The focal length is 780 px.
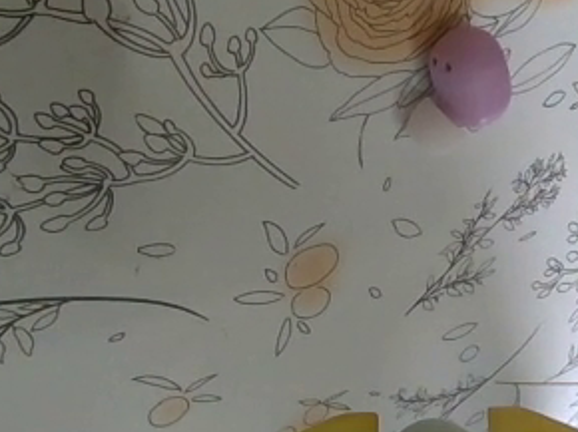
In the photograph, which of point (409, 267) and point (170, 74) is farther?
point (409, 267)

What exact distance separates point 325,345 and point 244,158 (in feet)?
0.191

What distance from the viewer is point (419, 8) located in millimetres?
148

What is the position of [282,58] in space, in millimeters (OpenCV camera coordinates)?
(-1, -28, 141)

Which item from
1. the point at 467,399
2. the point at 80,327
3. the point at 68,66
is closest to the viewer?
the point at 68,66

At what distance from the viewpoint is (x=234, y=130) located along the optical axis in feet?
0.475

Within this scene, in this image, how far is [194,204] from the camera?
14.9 centimetres

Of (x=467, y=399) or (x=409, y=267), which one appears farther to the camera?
(x=467, y=399)

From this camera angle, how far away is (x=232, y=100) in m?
0.141

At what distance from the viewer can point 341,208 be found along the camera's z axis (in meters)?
0.166

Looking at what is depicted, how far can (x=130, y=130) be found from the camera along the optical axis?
0.136 m

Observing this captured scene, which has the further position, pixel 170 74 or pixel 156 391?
pixel 156 391

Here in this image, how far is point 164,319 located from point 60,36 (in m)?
0.061

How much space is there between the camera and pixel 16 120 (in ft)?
0.417

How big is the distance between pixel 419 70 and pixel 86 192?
0.068m

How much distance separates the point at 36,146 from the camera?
131mm

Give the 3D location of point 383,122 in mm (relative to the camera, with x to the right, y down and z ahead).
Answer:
(20, -19, 159)

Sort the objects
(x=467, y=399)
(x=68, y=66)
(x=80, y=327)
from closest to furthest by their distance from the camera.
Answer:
(x=68, y=66), (x=80, y=327), (x=467, y=399)

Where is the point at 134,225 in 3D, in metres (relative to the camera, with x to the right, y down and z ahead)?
(-0.027, 0.001, 0.146)

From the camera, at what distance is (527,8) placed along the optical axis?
6.31 inches

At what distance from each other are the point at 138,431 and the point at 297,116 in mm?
75

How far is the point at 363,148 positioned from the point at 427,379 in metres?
0.081

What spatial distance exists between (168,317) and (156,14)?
0.062 m
